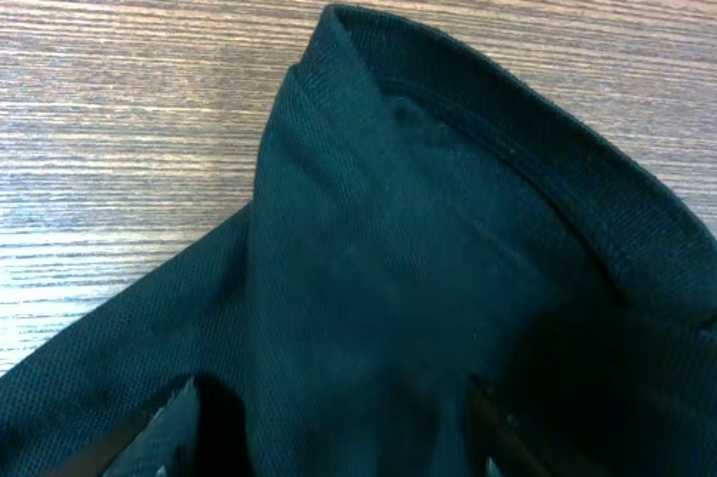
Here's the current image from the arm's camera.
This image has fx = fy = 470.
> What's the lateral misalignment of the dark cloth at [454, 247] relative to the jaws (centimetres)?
3.1 right
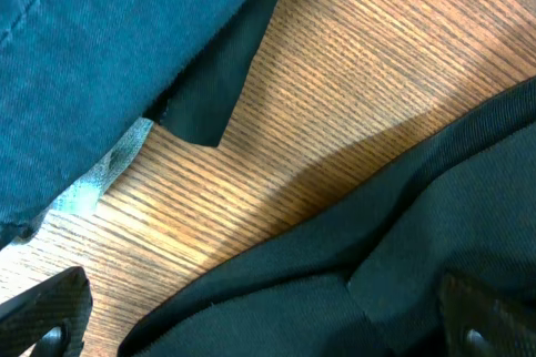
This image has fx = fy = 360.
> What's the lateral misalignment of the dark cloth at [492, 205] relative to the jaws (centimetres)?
8.2 right
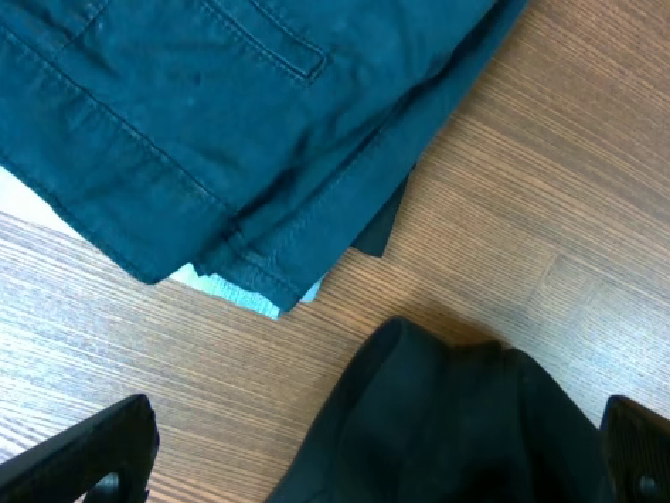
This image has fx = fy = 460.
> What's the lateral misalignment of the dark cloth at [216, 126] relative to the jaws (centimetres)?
5.8 left
